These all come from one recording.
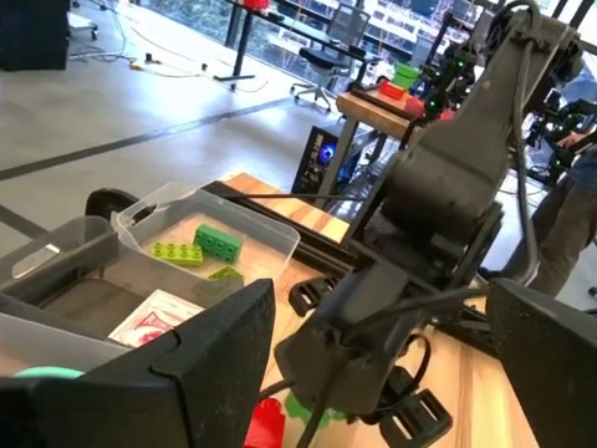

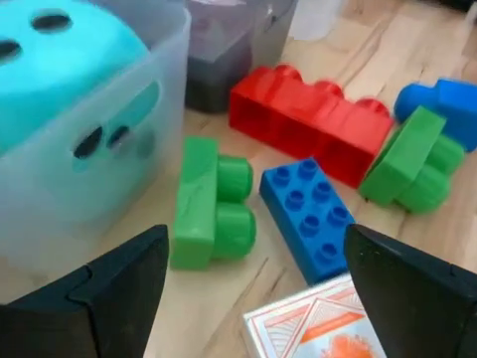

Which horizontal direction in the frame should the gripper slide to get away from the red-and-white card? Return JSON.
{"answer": "left"}
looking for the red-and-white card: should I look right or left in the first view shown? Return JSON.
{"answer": "left"}
